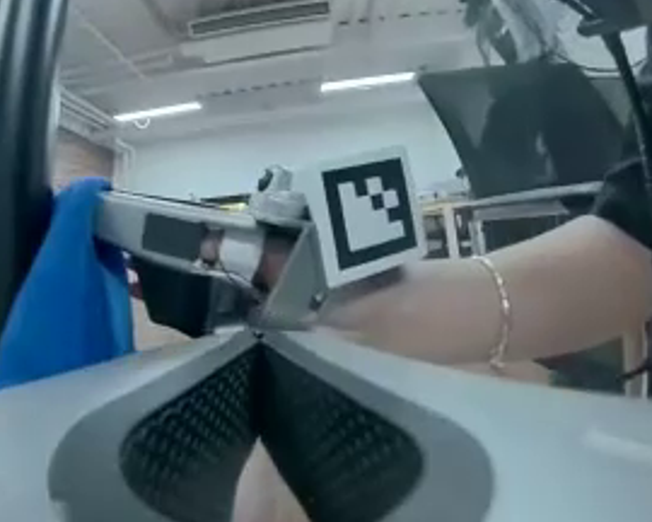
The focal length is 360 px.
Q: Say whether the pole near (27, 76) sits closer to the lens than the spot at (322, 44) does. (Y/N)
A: Y
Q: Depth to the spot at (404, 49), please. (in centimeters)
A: Approx. 459.5 centimeters
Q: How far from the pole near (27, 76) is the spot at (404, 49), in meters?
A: Approx. 5.434 meters
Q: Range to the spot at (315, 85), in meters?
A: Approx. 4.899 meters
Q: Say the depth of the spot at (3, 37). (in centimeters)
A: Approx. 13.0 centimeters
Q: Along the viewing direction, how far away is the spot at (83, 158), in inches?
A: Approx. 174.9 inches
